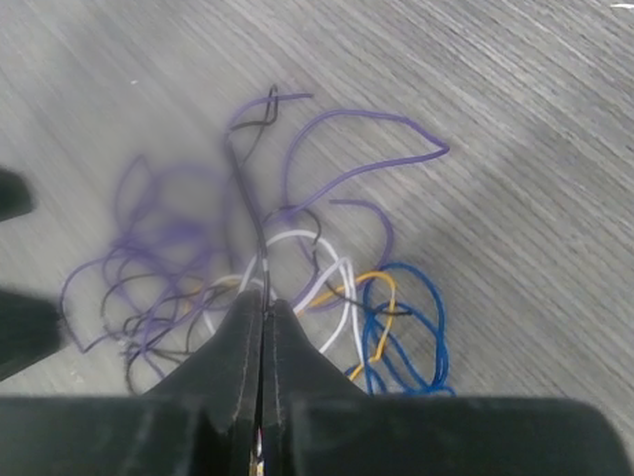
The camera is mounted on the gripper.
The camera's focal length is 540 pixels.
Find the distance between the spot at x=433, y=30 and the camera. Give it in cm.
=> The camera sees the spot at x=433, y=30 at a depth of 21.3 cm.
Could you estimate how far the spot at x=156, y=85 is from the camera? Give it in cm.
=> From the lens, the spot at x=156, y=85 is about 26.0 cm away.
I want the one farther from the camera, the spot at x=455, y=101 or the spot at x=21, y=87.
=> Measured from the camera, the farther of the spot at x=455, y=101 and the spot at x=21, y=87 is the spot at x=21, y=87.
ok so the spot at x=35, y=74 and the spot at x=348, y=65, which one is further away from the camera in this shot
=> Comparing the spot at x=35, y=74 with the spot at x=348, y=65, the object at greater depth is the spot at x=35, y=74.
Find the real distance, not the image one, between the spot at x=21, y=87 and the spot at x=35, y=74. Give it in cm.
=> The spot at x=21, y=87 and the spot at x=35, y=74 are 1.2 cm apart.
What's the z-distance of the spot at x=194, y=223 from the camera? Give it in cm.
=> The estimated depth of the spot at x=194, y=223 from the camera is 25.1 cm.
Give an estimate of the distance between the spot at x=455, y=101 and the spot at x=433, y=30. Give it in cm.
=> The distance of the spot at x=455, y=101 from the spot at x=433, y=30 is about 3.0 cm.
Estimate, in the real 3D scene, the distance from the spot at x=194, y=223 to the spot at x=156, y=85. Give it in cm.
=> In the real scene, the spot at x=194, y=223 and the spot at x=156, y=85 are separated by 7.2 cm, point to point.
